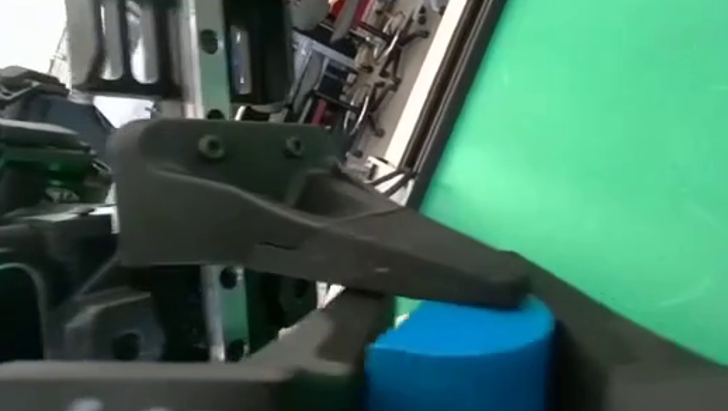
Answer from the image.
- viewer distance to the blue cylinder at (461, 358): 59 millimetres.
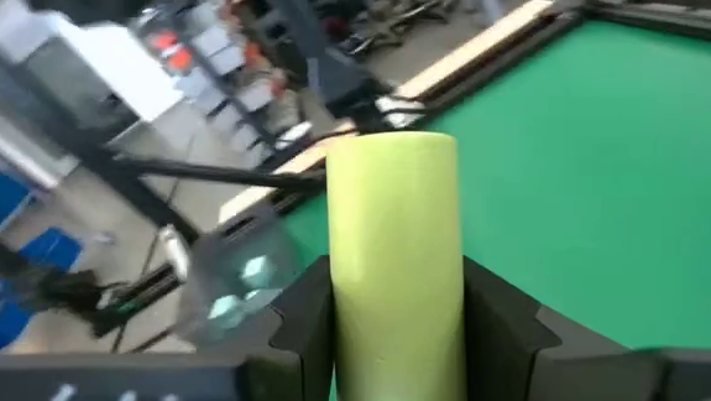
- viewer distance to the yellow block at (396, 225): 72 millimetres.
